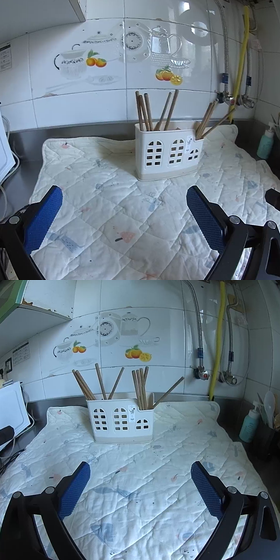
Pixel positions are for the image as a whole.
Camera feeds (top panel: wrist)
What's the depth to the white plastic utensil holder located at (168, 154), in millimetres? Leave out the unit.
391
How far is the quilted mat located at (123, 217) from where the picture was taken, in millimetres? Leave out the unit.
292
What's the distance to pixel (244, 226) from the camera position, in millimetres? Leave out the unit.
60
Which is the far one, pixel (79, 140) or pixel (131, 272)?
pixel (79, 140)
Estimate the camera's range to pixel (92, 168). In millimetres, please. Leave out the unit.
449
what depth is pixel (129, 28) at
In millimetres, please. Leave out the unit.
403
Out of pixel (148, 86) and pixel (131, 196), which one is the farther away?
pixel (148, 86)
